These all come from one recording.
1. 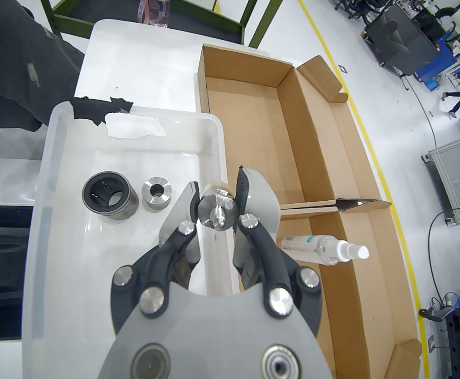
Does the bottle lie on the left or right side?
Right.
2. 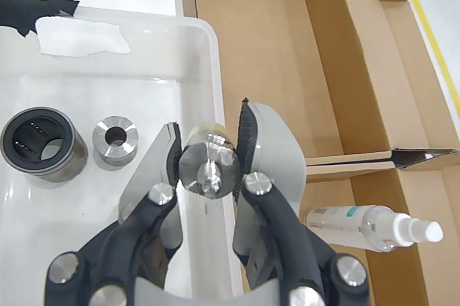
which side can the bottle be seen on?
Right.
